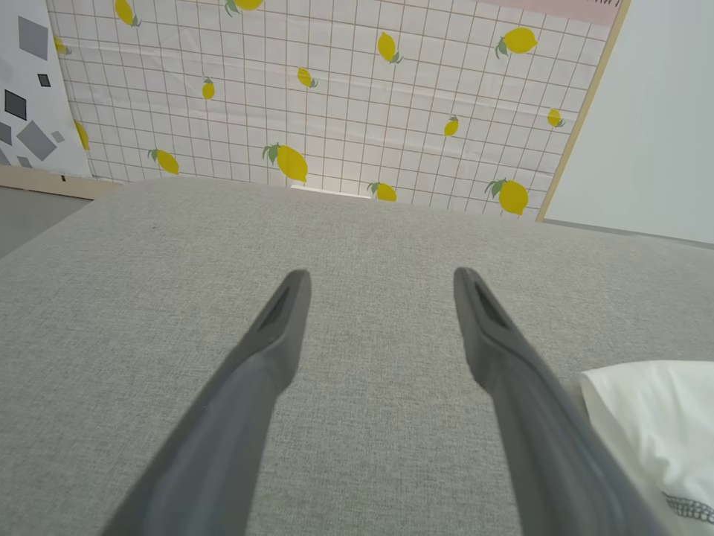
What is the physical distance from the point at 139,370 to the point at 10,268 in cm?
18.2

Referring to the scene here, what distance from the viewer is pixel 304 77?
814 mm

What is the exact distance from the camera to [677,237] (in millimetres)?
1103

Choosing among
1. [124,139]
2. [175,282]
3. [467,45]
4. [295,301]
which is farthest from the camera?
[124,139]

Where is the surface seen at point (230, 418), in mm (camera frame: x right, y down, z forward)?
(-24, 28, 69)

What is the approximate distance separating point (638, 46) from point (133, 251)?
115.5 centimetres

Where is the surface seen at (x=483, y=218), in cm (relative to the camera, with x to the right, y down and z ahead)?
(15.3, -6.1, 43.1)

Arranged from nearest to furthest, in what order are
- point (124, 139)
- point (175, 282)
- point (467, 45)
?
point (175, 282) < point (467, 45) < point (124, 139)

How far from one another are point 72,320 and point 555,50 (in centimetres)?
94.2

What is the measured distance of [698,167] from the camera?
0.982m

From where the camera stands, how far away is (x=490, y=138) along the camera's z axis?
854 mm

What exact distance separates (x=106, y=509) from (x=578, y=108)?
1.014 meters

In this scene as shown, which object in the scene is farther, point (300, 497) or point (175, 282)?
point (175, 282)

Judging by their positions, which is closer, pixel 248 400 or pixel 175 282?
pixel 248 400

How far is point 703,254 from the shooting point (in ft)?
1.399

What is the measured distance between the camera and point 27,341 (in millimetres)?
231

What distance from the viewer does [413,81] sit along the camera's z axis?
0.799 meters

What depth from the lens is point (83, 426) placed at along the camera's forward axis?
0.191 meters

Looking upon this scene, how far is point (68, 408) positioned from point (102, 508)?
2.46 inches

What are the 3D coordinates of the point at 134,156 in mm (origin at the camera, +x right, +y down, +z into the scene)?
(-596, -301, 966)

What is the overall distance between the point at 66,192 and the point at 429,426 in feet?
4.187

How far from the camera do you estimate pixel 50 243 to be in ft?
1.063

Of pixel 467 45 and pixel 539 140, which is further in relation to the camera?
pixel 539 140
